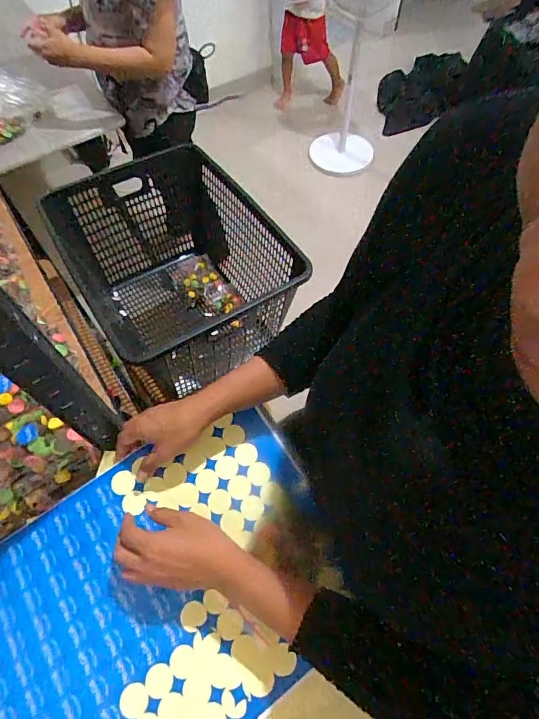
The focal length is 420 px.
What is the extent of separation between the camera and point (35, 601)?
0.48 metres

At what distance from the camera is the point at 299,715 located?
0.43 metres

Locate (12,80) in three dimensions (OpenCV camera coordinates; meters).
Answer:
(-0.640, -0.695, 1.045)

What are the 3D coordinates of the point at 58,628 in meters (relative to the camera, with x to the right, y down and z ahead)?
(-0.237, 0.302, 0.470)

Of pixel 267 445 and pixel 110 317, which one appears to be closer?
pixel 267 445

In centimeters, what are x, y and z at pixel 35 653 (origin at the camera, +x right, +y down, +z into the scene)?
(-25.6, 32.1, 45.9)

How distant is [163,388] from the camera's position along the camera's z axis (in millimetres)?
1060

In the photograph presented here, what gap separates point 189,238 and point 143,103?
355 mm

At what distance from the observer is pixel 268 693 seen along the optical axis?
0.44 meters

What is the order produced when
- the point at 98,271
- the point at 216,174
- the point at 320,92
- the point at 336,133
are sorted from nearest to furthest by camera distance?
the point at 216,174 → the point at 98,271 → the point at 336,133 → the point at 320,92

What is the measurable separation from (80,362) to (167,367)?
38.6cm

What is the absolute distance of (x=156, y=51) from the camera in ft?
3.47

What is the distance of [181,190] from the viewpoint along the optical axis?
112.2 cm

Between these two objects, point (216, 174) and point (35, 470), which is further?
point (216, 174)

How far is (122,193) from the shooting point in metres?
1.06

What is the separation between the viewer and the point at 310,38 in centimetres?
206.9

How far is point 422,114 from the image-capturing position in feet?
7.79

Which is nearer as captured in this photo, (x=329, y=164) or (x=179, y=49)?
(x=179, y=49)

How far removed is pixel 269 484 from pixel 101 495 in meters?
0.21

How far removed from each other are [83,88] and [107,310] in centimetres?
58.2

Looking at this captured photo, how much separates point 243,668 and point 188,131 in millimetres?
1331

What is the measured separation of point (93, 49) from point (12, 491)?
1019 millimetres

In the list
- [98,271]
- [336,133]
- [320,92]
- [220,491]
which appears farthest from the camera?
[320,92]
